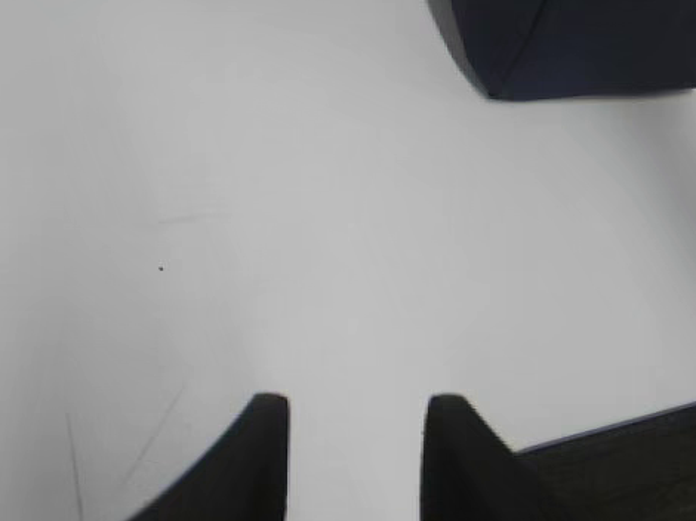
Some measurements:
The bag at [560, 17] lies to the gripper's right.
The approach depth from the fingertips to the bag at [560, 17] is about 298 millimeters.
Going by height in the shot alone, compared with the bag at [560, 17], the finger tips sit lower.
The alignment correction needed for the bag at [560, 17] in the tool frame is 105 millimeters right and 59 millimeters up.
